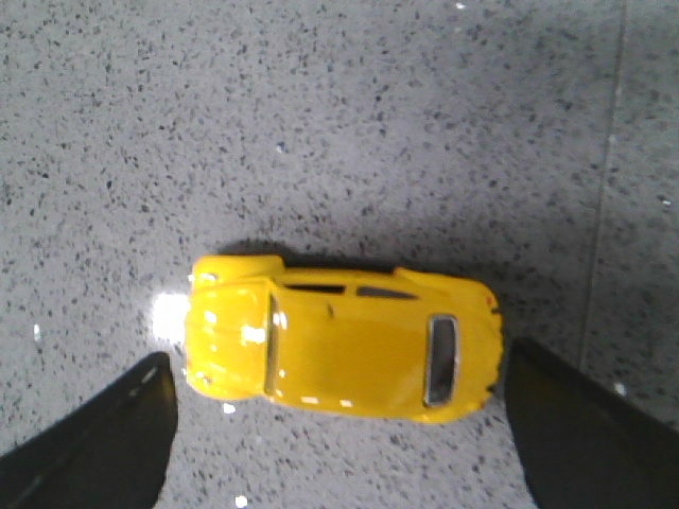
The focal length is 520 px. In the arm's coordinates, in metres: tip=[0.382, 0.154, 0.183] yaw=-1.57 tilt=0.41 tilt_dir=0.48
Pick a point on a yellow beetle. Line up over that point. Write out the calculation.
Yellow beetle: at (401, 344)
Spot straight below the gripper: (370, 354)
Offset right in the picture ≈ 0.008 m
Offset up in the picture ≈ 0.003 m
Picture right, in the arm's axes = (cos(yaw), sin(yaw)) = (cos(-1.57), sin(-1.57)) = (0.001, -1.000)
Picture up, in the arm's axes = (-sin(yaw), cos(yaw)) = (1.000, 0.001)
Move = offset right × picture right + offset up × picture up = 0.008 × (0.001, -1.000) + 0.003 × (1.000, 0.001) = (0.003, -0.008) m
Target = tip + move = (0.382, 0.154) + (0.003, -0.008) = (0.385, 0.146) m
Length of the move = √(0.003² + (-0.008)²) = 0.009 m
Already lined up (within 0.02 m)? 0.009 < 0.02, so yes
